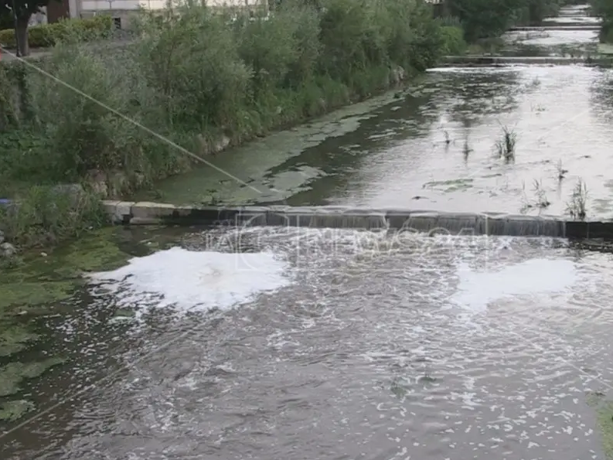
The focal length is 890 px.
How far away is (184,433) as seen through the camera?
8.12 meters

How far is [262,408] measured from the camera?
8525mm

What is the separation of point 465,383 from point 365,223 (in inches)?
228

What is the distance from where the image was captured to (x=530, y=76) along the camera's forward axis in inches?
1422

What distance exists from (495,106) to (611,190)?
12495 millimetres

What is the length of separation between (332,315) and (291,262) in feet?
7.39

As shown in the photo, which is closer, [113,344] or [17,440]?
[17,440]

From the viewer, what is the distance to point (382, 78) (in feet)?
107

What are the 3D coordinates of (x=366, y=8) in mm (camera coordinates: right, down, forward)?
(2046, -7576, 30467)

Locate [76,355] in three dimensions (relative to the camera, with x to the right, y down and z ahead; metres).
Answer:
(-2.54, 1.39, 9.93)

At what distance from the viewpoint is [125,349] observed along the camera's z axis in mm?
9996

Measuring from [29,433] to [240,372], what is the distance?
216 cm

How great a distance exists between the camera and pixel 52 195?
1473 cm

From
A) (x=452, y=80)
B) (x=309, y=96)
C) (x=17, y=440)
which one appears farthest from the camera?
(x=452, y=80)

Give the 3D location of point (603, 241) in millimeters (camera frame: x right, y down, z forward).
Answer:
(4529, 175, 13331)

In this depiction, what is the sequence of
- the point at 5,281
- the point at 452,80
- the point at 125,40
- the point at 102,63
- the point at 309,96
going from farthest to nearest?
the point at 452,80 > the point at 309,96 > the point at 125,40 > the point at 102,63 > the point at 5,281

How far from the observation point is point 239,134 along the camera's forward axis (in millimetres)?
21825

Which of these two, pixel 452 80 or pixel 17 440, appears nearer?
pixel 17 440

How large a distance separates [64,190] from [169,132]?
4311mm

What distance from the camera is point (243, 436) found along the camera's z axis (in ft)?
26.3

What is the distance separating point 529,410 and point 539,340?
1637 mm

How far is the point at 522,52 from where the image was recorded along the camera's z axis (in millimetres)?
47102

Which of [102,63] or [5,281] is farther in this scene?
[102,63]
